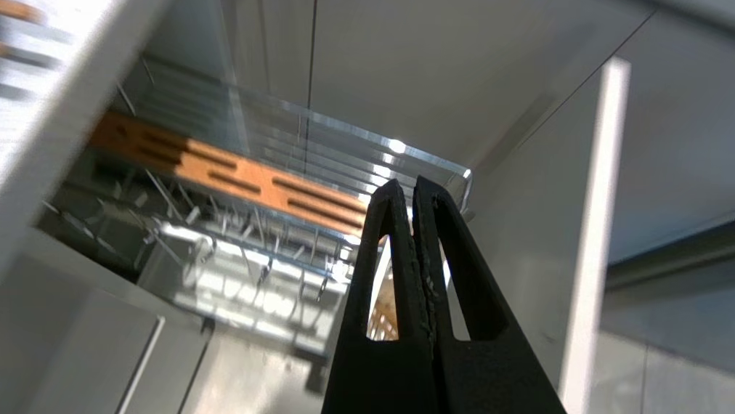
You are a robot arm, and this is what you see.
Question: Estimate depth: the rack at pixel (233, 181).
Answer: 0.540 meters

Question: the depth at pixel (673, 197)?
Answer: 0.701 meters

Question: From where this photo was taken, how far away is pixel (699, 103)?
Answer: 0.527 meters

Question: Give me the range from the camera to pixel (633, 209).
Answer: 0.761 meters

